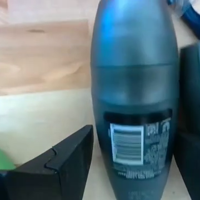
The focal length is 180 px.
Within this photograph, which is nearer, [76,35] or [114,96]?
[114,96]

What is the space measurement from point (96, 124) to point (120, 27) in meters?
0.049

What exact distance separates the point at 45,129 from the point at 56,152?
1.91 inches

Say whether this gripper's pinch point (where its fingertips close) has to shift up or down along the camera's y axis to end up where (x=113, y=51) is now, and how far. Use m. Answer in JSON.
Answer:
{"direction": "up", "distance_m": 0.041}

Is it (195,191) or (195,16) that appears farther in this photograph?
(195,16)

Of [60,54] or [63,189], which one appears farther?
[60,54]

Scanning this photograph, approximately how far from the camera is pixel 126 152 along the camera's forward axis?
85 millimetres

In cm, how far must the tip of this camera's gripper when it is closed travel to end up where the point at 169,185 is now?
4.7

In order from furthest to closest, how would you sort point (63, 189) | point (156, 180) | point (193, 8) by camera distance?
point (193, 8) > point (156, 180) > point (63, 189)

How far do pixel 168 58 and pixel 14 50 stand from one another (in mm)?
94

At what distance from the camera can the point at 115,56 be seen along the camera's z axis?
0.259 feet

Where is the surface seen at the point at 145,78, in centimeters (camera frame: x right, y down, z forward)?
(2.0, -1.0, 7.7)

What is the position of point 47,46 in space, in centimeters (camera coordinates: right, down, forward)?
(-3.3, -3.4, 11.7)

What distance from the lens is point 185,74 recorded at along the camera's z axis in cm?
9.0

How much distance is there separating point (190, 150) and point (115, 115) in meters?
0.038

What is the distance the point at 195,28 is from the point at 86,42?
71 millimetres

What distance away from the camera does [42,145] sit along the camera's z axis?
4.67 inches

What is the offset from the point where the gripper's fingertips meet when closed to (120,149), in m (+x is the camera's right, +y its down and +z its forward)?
(-0.010, 0.003, -0.022)

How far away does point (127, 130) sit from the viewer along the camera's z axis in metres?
0.082

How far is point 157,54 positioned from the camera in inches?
3.02

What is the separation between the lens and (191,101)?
0.291 ft

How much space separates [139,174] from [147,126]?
0.026 m

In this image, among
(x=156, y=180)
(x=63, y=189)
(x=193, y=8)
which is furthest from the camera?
(x=193, y=8)

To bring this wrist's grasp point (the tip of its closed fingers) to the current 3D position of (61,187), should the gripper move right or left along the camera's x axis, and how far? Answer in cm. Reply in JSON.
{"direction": "left", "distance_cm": 3.3}

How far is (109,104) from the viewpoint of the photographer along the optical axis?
8.3cm

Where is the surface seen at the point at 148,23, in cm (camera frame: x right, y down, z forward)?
(2.1, -3.3, 7.6)

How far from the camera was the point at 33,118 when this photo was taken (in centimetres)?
11.8
